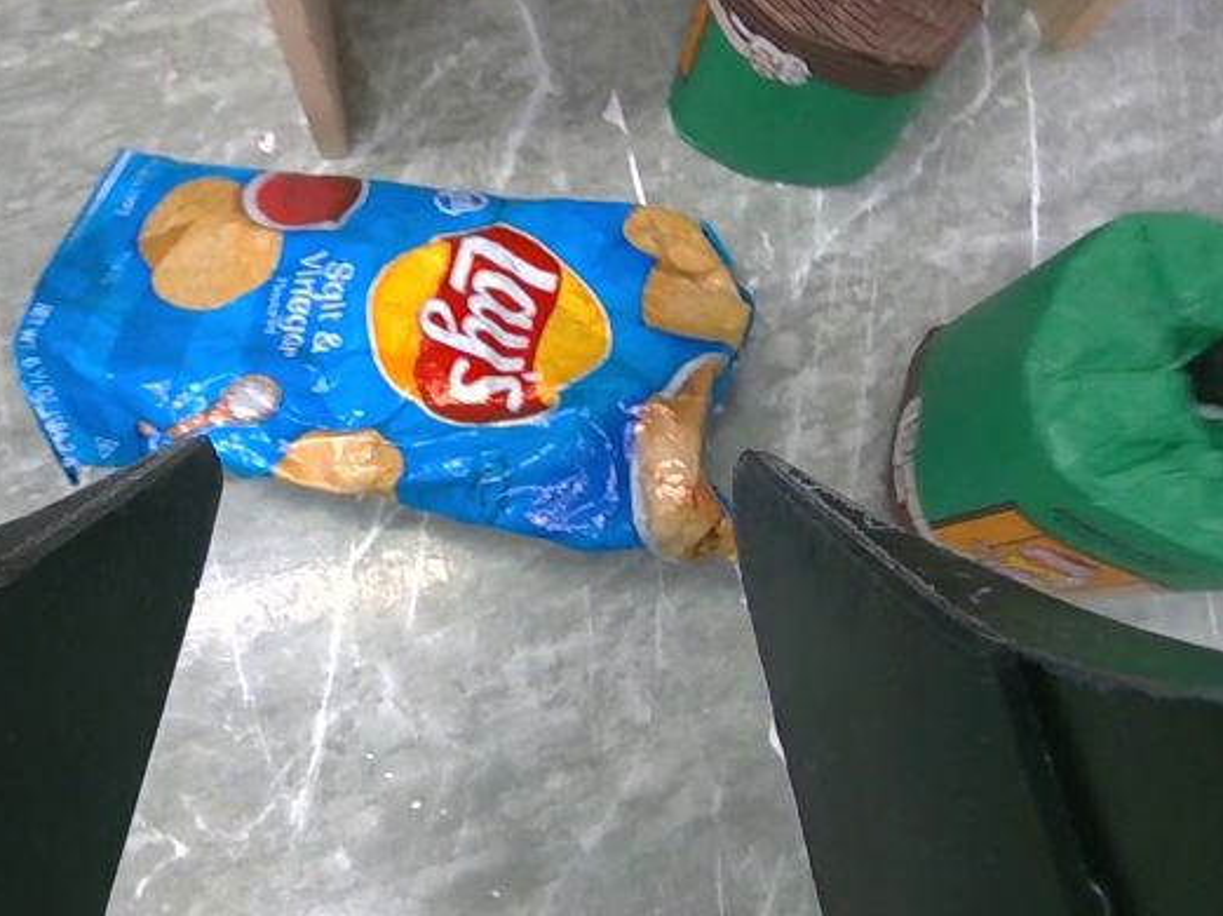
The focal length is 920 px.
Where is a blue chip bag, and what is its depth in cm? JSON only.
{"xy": [473, 358], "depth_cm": 35.0}
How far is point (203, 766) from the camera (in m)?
0.368
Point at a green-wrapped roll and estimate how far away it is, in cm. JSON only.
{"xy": [1062, 456], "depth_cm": 26.2}
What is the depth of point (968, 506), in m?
0.311
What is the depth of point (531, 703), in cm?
37.5
